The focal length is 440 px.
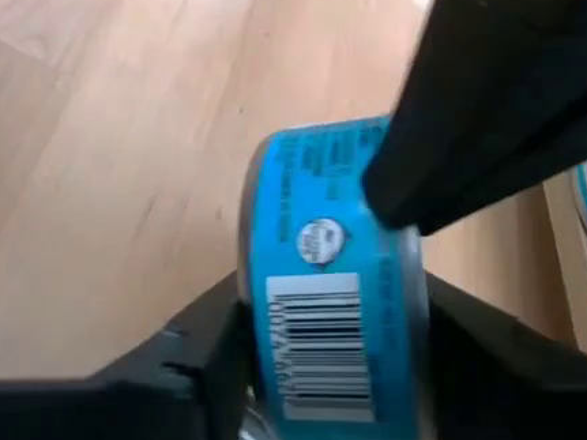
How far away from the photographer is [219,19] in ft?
0.610

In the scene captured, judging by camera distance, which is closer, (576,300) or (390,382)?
(390,382)

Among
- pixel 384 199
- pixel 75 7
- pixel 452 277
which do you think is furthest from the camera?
pixel 452 277

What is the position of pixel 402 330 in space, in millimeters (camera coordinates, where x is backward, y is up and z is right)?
(-73, -18, 18)

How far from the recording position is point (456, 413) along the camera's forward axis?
78 millimetres

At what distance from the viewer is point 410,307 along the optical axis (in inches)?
2.91

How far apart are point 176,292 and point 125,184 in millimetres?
39

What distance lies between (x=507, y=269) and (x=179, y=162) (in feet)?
0.598

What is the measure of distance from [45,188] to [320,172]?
3.63 inches

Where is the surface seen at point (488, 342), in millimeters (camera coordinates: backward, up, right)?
(-69, -19, 30)

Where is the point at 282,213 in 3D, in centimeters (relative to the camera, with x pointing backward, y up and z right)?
(-7.9, 0.1, -0.2)

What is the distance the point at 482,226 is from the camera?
9.45 inches

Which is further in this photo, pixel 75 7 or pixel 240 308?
pixel 75 7

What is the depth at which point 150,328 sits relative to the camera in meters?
0.132

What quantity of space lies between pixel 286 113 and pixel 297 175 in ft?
0.375

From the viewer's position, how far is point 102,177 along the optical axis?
0.139m

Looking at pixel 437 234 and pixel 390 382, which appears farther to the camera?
pixel 437 234

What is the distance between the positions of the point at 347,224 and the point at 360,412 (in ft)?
0.107

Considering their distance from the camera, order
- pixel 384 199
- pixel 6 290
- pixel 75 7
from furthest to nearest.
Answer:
1. pixel 75 7
2. pixel 6 290
3. pixel 384 199

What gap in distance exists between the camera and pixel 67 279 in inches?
4.89

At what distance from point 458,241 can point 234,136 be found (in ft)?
0.411

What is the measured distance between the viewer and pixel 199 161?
0.523 feet

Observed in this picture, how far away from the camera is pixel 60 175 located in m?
0.132
